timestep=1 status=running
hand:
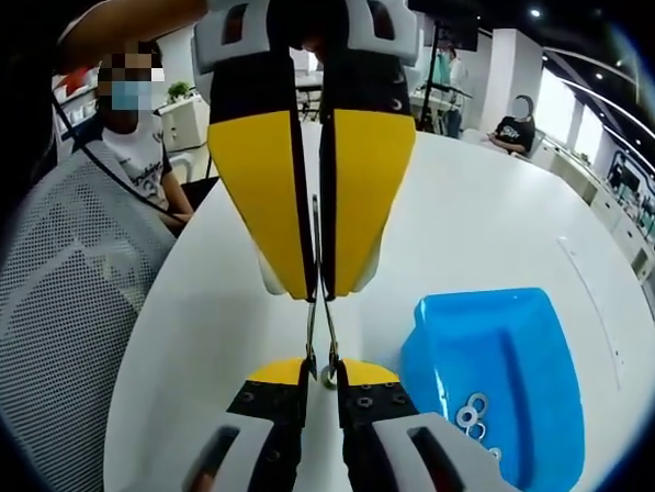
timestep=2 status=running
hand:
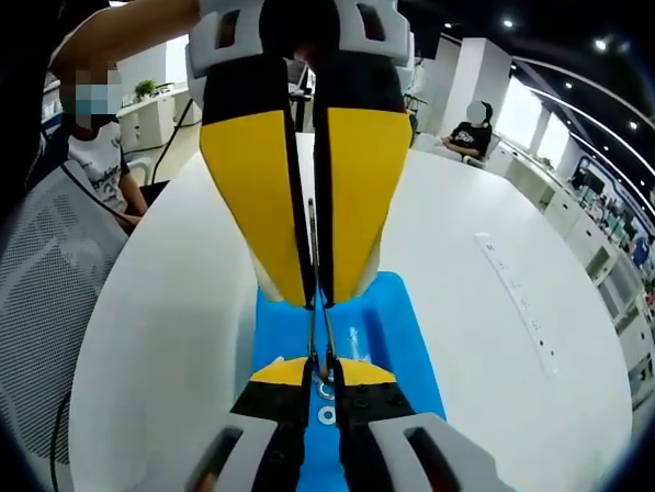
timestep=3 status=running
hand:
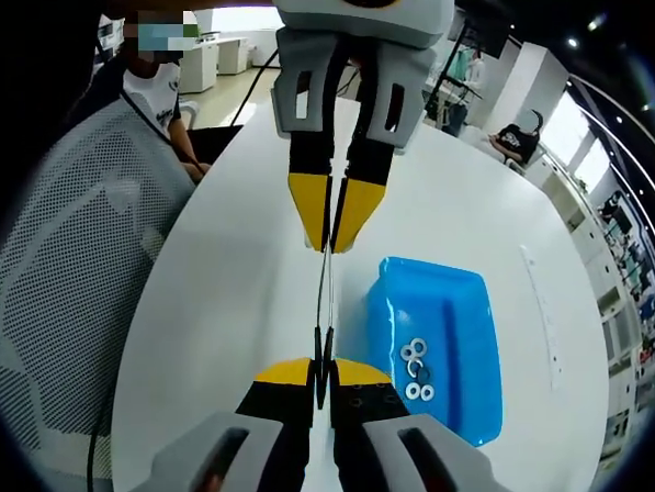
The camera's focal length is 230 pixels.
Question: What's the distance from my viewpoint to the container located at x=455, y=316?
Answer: Roughly 219 millimetres.

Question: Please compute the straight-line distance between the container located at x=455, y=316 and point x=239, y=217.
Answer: Roughly 266 millimetres.

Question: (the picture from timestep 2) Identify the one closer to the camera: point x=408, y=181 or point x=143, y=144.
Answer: Point x=408, y=181.

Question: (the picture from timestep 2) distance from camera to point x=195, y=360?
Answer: Roughly 160 millimetres.

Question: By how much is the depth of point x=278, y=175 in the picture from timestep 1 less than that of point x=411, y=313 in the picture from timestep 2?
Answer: 119 millimetres.

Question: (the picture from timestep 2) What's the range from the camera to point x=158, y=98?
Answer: Roughly 1969 millimetres.

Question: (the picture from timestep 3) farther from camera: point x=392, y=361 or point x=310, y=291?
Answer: Point x=310, y=291.

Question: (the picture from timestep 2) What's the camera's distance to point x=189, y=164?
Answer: Roughly 431 millimetres.

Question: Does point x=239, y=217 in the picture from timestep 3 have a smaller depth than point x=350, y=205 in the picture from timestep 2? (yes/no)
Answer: No.

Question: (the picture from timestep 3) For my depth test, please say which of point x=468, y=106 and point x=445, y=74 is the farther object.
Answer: Point x=468, y=106.

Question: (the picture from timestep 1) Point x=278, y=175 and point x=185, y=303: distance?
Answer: Roughly 173 millimetres.

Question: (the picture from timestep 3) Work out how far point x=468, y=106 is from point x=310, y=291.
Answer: Roughly 2377 millimetres.

